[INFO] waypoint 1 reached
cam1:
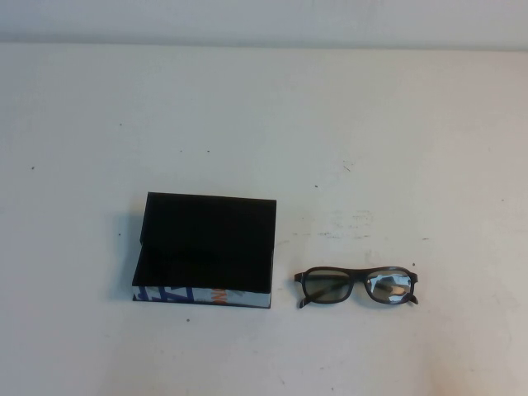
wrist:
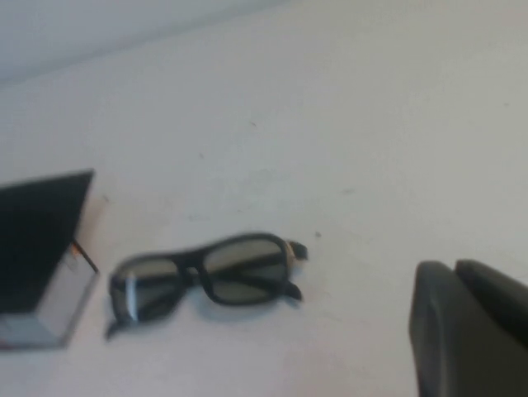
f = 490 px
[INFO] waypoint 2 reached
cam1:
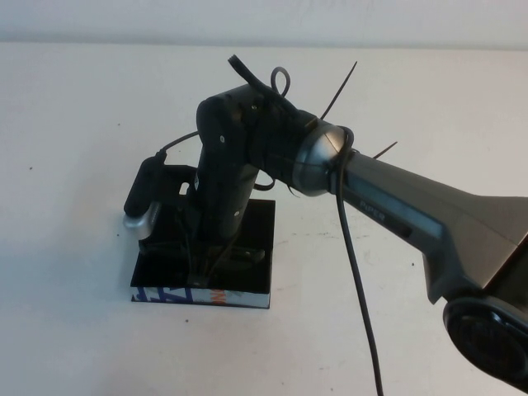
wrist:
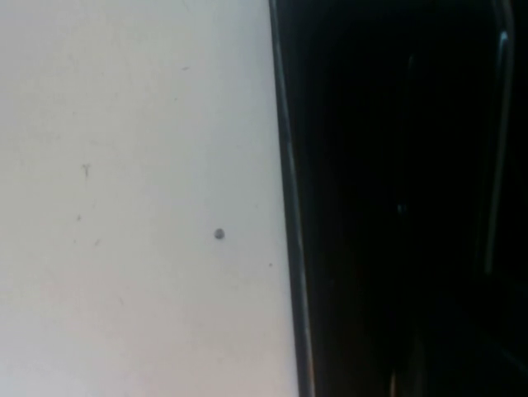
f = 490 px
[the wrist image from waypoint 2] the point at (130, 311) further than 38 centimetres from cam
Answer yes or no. no
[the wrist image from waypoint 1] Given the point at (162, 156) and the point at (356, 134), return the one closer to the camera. the point at (356, 134)
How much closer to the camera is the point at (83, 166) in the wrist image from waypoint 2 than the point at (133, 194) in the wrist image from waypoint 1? 29.6 centimetres
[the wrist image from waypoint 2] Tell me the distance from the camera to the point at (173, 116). 15.5 centimetres
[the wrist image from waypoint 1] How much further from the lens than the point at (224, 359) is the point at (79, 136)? 28.2 centimetres
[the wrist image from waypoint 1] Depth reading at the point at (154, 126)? 54.5 centimetres
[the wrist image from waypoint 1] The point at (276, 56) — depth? 58.6 centimetres
